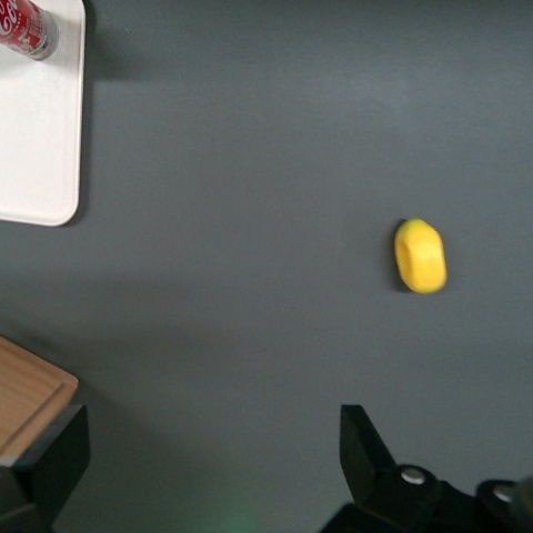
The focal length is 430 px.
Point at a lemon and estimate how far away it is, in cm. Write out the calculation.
Location: (421, 254)
Endpoints: (413, 218), (426, 293)
Apparent size = √((426 − 413)² + (293 − 218)²) = 76 px
True size ≈ 8.4 cm
Distance = focal length × true size / apparent size = 430 × 8.4 / 76 = 47.5 cm
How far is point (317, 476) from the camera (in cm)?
57.4
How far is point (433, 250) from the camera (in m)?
0.458
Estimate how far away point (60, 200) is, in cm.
49.6
